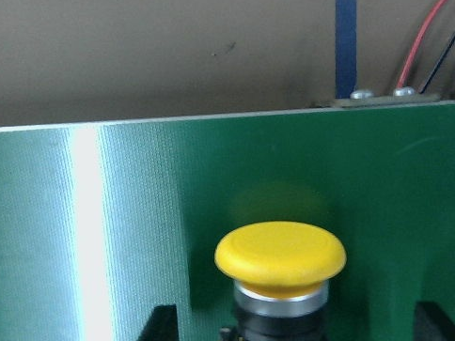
Tell me how long the yellow button at (x=281, y=259) is, end to end.
1: 2.4cm
2: 11.8cm
3: 4.1cm
4: 6.9cm
Answer:
3
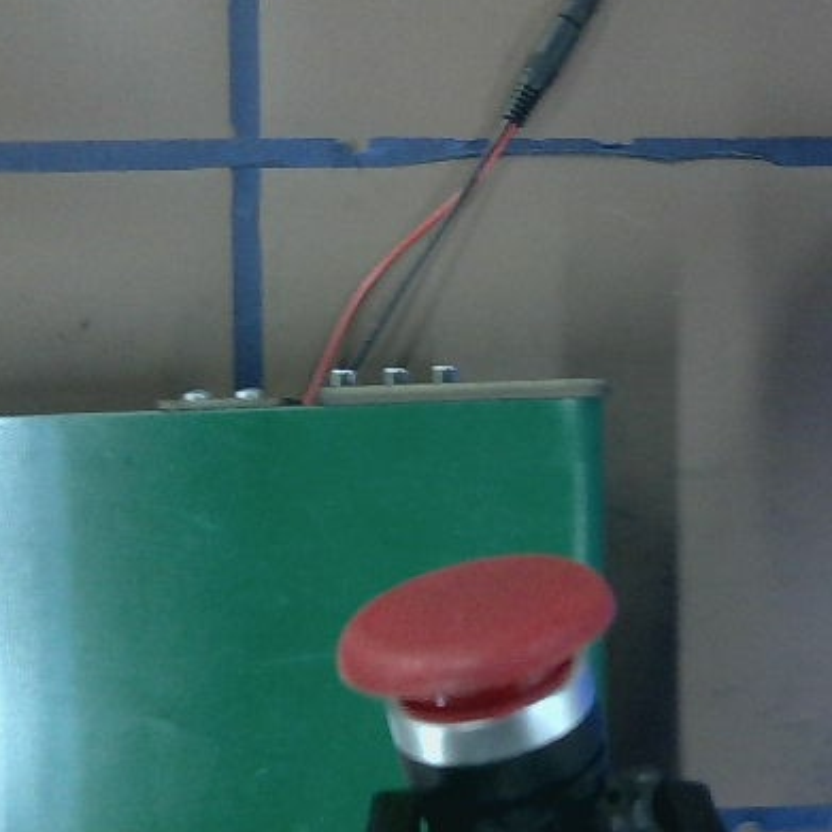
Tell me how long the red button at (x=471, y=641) is, end to end.
1: 4.3cm
2: 6.2cm
3: 9.0cm
Answer:
1
